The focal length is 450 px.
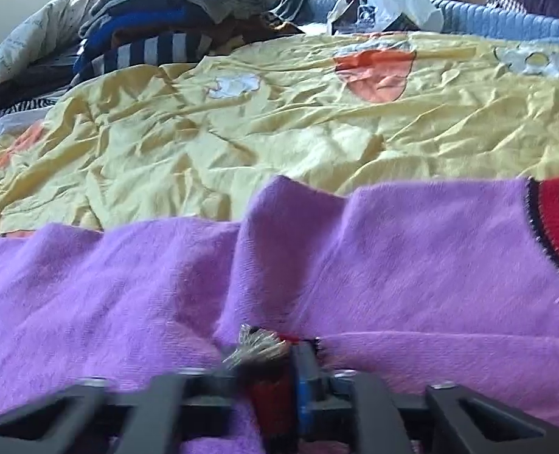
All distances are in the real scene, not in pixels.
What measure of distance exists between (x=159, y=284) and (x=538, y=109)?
310mm

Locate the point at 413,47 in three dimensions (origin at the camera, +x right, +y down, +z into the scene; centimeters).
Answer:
(15.3, -20.5, 47.2)

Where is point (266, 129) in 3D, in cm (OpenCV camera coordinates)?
(-1.0, -7.6, 34.5)

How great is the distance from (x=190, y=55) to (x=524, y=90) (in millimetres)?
402

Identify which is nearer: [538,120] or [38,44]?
[538,120]

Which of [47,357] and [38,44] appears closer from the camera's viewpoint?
[47,357]

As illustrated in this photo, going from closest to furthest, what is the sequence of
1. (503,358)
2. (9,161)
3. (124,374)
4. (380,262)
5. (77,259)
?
(503,358), (124,374), (380,262), (77,259), (9,161)

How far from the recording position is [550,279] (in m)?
0.165

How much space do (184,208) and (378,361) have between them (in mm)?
152

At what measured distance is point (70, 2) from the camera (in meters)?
0.890

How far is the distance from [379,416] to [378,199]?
160 mm

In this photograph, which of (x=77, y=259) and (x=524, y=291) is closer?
(x=524, y=291)

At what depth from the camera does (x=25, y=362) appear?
17.7cm

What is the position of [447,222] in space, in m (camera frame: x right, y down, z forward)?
(0.080, -0.003, 0.206)

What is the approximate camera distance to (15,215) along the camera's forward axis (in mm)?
318

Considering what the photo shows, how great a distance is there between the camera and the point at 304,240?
20.9 centimetres

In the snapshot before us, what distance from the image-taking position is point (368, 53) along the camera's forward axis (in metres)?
0.450

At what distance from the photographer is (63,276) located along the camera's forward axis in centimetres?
23.0

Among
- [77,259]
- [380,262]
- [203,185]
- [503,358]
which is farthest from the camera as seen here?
[203,185]

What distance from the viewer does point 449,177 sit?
24.9 cm

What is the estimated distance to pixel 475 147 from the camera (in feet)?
0.900

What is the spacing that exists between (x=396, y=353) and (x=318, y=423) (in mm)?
76

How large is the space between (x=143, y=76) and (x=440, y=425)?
0.529 m
